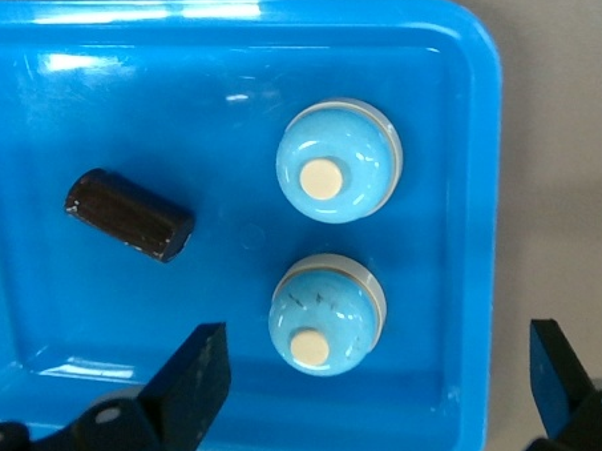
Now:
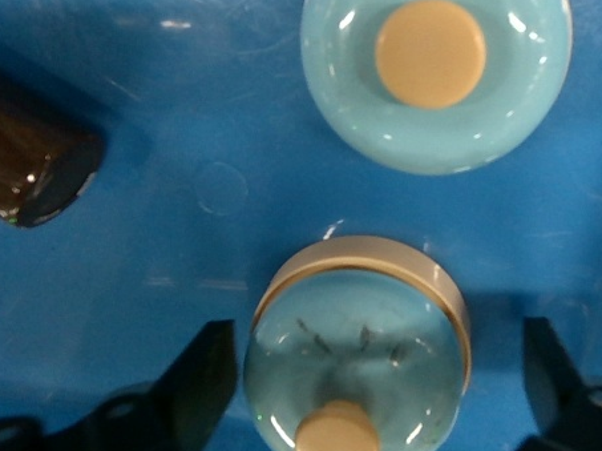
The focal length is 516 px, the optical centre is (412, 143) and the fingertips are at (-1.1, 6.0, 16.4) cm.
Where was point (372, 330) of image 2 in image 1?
[322, 296]
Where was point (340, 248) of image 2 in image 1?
[309, 260]
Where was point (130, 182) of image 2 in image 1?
[208, 237]
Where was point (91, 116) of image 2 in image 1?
[187, 206]
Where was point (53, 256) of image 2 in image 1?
[175, 275]
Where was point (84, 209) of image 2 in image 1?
[187, 252]
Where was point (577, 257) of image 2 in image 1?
[430, 253]
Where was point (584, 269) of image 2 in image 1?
[434, 259]
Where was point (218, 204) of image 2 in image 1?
[251, 244]
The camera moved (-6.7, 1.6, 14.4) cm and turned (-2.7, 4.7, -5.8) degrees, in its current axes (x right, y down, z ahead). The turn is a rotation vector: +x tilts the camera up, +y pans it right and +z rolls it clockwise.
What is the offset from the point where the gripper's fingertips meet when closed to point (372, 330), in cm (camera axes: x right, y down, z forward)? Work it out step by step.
Same point in image 1: (322, 296)
Lens distortion: small
Corrected for the turn = (322, 296) rotated by (2.7, -4.7, 5.8) degrees = (265, 261)
Shift in x = 265 - 372 = -107 px
Pixels from centre = 265 - 412 = -147 px
Depth = (focal length × move right - pixels from centre × move ahead) / shift = (516 × (-6.7) - (-147) × 14.4) / (-107) = (-3457.2 - (-2116.8)) / (-107) = -1340.4 / (-107) = 12.5 cm
Right of the camera = (x - centre x) × depth / focal length = (372 - 412) × 12.5 / 516 = -1.0 cm
Down from the camera = (y - centre y) × depth / focal length = (330 - 143) × 12.5 / 516 = 4.5 cm
From the fingertips = (right, down, depth) - fingertips = (-1.0, 4.5, 12.5) - (-1.1, 6.0, 16.4) = (0.1, -1.5, -3.9) cm
Between the fingers? no
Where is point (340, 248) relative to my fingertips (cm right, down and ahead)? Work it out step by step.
Same point in image 1: (309, 260)
Lens distortion: small
Corrected for the turn = (309, 260) rotated by (2.7, -4.7, 5.8) degrees = (255, 224)
Shift in x = 255 - 340 = -85 px
Pixels from centre = 255 - 412 = -157 px
Depth = (focal length × move right - pixels from centre × move ahead) / shift = (516 × (-6.7) - (-157) × 14.4) / (-85) = (-3457.2 - (-2260.8)) / (-85) = -1196.4 / (-85) = 14.1 cm
Right of the camera = (x - centre x) × depth / focal length = (340 - 412) × 14.1 / 516 = -2.0 cm
Down from the camera = (y - centre y) × depth / focal length = (248 - 143) × 14.1 / 516 = 2.9 cm
From the fingertips = (right, down, depth) - fingertips = (-2.0, 2.9, 14.1) - (-1.1, 6.0, 16.4) = (-0.9, -3.1, -2.3) cm
Between the fingers? no
